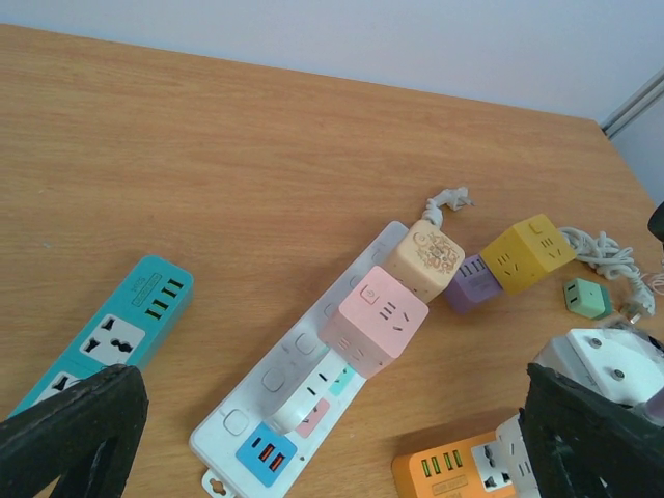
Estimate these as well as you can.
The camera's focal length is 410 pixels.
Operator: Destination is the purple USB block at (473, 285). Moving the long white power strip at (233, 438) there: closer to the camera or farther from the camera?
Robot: Farther
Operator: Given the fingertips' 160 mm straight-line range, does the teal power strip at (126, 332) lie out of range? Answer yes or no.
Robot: Yes
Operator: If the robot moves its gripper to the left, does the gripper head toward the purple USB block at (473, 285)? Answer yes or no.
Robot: No
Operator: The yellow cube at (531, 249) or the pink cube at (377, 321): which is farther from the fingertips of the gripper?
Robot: The yellow cube
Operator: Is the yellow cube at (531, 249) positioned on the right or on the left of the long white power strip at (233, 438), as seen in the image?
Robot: Right
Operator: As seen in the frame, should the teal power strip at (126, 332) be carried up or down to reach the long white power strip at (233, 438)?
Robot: Down
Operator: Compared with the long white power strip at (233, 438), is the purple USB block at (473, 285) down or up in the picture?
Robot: Up
